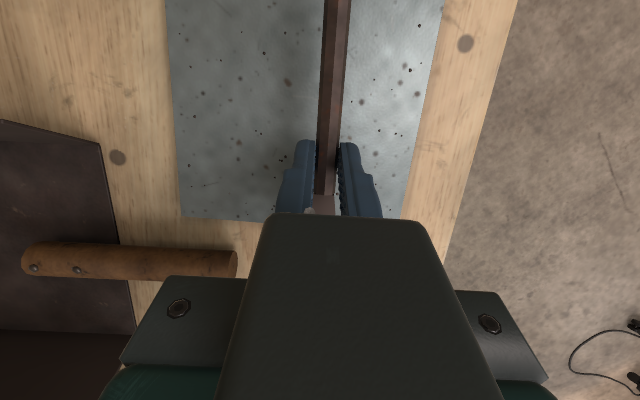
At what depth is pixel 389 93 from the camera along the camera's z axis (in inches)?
7.93

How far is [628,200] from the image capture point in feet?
3.93

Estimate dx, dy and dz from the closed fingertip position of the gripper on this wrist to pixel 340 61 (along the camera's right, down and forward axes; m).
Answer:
(0.007, -0.045, -0.024)

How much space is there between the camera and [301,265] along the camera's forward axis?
0.04 metres

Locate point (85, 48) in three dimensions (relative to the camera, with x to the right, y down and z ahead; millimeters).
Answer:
(-175, -113, 200)

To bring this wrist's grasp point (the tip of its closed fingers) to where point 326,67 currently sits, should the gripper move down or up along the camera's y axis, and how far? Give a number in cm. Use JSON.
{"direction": "up", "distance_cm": 4.2}

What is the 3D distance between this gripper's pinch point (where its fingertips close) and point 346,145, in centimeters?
1.6

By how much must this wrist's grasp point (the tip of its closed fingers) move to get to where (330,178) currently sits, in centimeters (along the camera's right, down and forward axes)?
(0.2, 1.6, -0.4)

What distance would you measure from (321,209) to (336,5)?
10.9cm

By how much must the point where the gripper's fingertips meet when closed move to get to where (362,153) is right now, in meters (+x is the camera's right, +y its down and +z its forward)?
(0.030, -0.009, 0.050)

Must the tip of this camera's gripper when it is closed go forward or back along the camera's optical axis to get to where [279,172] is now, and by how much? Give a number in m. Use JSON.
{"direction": "forward", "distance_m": 0.054}

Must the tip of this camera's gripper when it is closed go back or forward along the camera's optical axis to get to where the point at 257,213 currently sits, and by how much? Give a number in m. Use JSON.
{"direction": "forward", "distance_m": 0.066}

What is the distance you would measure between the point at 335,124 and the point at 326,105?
1.1cm

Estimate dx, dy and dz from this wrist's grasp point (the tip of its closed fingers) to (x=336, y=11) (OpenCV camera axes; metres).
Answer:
(0.004, -0.066, -0.032)

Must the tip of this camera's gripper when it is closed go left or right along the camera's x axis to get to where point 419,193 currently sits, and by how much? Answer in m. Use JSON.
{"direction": "right", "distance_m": 0.084}

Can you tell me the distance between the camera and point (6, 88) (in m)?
0.21

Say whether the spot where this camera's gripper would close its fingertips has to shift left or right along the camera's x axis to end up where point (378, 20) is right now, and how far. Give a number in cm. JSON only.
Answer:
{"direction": "right", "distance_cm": 3.7}

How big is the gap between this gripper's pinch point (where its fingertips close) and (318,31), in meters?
0.09

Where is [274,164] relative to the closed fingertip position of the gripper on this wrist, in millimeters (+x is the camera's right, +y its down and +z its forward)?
(-41, 0, 52)
